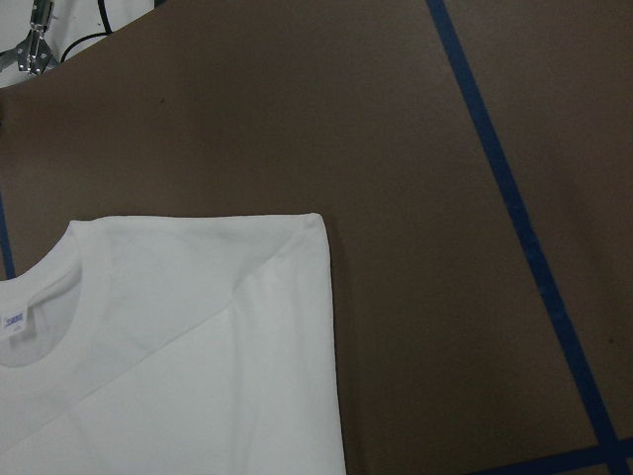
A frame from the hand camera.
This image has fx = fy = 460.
<question>How do the surface at [606, 136] and the surface at [66, 69] compare, which is closer to the camera?</question>
<answer>The surface at [606, 136].</answer>
<question>What's the spatial distance between the surface at [173, 261] and the surface at [606, 136]?</question>
<answer>~30 cm.</answer>
<question>the surface at [614, 18] vs the surface at [173, 261], which is further away</question>
<answer>The surface at [173, 261].</answer>
